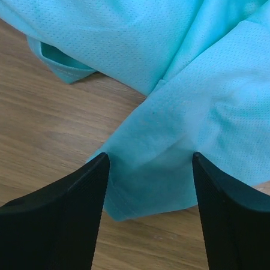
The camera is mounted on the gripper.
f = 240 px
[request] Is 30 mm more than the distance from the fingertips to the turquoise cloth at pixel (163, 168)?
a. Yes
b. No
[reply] a
